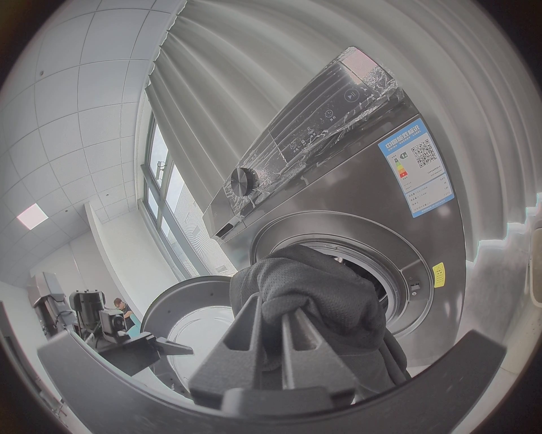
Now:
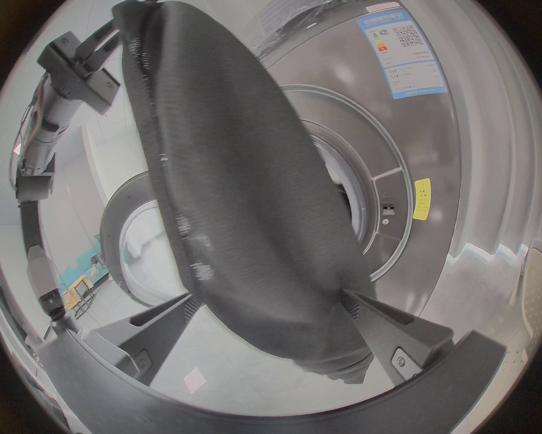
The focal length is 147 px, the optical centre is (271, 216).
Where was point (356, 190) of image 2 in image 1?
[388, 280]
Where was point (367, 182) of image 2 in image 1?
[396, 273]
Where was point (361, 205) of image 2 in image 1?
[393, 288]
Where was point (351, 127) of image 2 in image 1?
[379, 240]
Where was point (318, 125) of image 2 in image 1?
[350, 240]
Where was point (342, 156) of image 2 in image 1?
[374, 260]
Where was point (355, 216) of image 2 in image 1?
[390, 295]
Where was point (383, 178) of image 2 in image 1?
[408, 268]
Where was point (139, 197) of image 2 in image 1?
[179, 310]
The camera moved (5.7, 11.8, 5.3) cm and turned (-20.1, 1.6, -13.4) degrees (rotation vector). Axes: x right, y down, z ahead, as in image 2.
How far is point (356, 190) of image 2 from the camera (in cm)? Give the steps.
Same point in image 1: (388, 280)
Lens distortion: too large to triangulate
Estimated depth ≈ 19.3 cm
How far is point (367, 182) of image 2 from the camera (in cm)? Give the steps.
Same point in image 1: (396, 273)
Lens distortion: too large to triangulate
Estimated depth ≈ 17.9 cm
